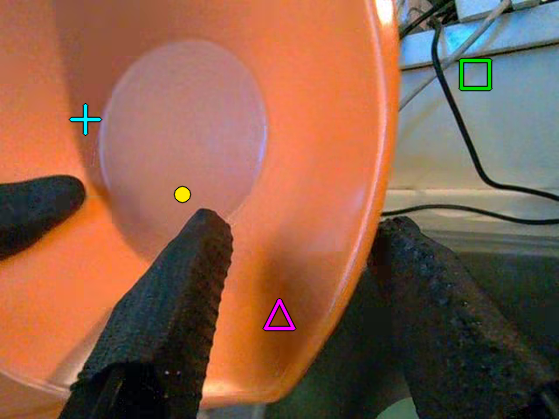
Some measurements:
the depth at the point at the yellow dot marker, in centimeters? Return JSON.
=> {"value_cm": 16.4}
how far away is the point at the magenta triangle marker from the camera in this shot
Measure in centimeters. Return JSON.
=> {"value_cm": 10.9}
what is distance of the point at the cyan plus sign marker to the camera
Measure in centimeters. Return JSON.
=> {"value_cm": 17.7}
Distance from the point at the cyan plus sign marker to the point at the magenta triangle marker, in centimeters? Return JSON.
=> {"value_cm": 14.3}
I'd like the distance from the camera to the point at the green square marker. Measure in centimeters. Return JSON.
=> {"value_cm": 41.9}
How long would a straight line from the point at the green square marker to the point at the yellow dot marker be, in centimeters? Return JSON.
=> {"value_cm": 40.9}
